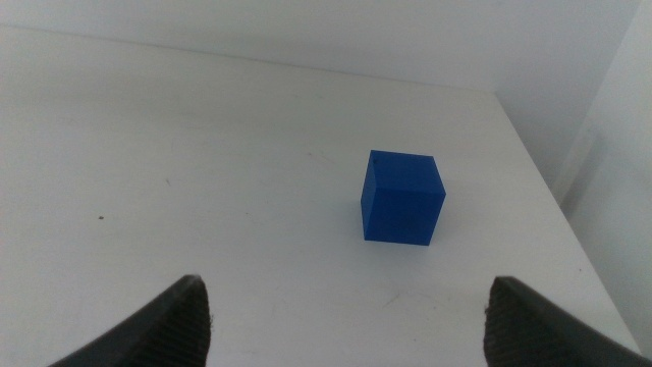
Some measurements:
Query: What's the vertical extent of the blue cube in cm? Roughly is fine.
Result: 6 cm
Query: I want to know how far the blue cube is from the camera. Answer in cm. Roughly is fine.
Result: 33 cm
